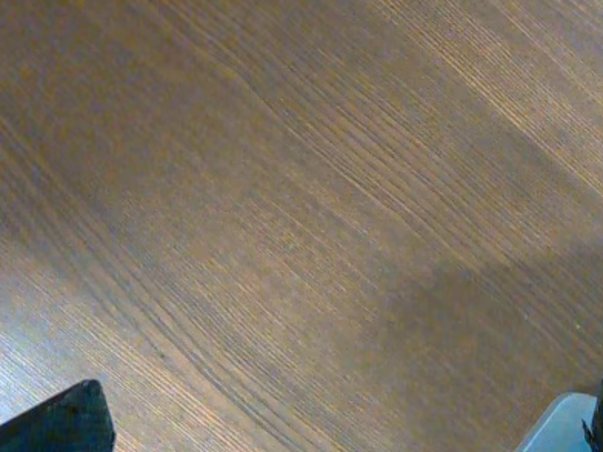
<question>What's the z-distance of the spot at pixel x=431, y=34 from the camera?
A. 75 centimeters
B. 35 centimeters</question>
<answer>B.</answer>
<question>How far would I have to move to get from the spot at pixel x=65, y=345 to the spot at pixel x=394, y=383 in a straight line?
A. 6 centimeters
B. 11 centimeters
C. 42 centimeters
D. 22 centimeters</question>
<answer>D.</answer>
<question>Taking depth into account, what's the distance between the spot at pixel x=429, y=148 and the spot at pixel x=103, y=349?
A. 40 centimeters
B. 26 centimeters</question>
<answer>B.</answer>
<question>what is distance of the spot at pixel x=568, y=166 to the camera
A. 54 centimeters
B. 21 centimeters
C. 34 centimeters
D. 87 centimeters</question>
<answer>C.</answer>
<question>From this vantage point, how far off is the spot at pixel x=103, y=349?
A. 71 centimeters
B. 313 centimeters
C. 149 centimeters
D. 34 centimeters</question>
<answer>D.</answer>
<question>Give me the depth of the spot at pixel x=65, y=40.
A. 19 centimeters
B. 36 centimeters</question>
<answer>B.</answer>
